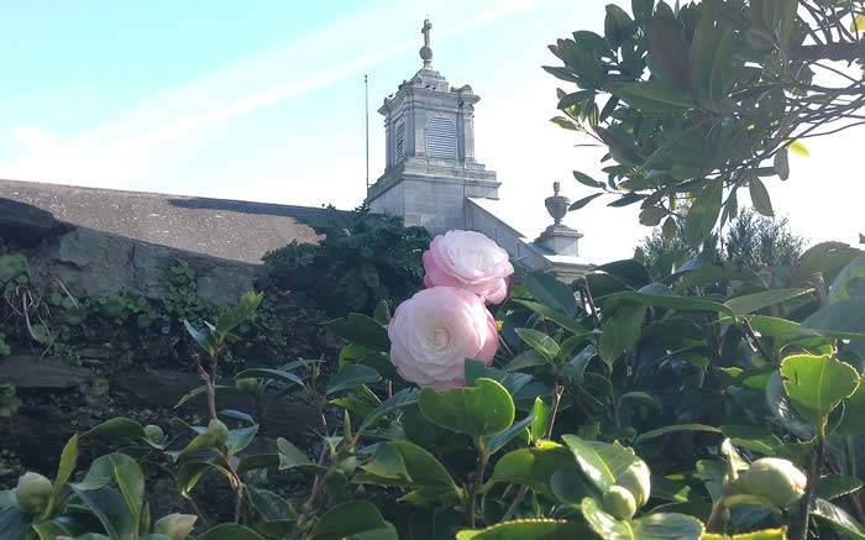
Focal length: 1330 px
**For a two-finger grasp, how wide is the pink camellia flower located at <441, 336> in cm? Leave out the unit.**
8.7

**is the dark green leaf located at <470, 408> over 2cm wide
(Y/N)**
Y

